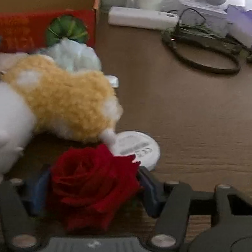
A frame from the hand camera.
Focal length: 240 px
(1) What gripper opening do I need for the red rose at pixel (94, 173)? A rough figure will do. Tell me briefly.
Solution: About 44 millimeters across.
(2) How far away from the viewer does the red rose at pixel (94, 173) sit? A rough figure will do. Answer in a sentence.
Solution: The red rose at pixel (94, 173) sits about 115 millimeters away.
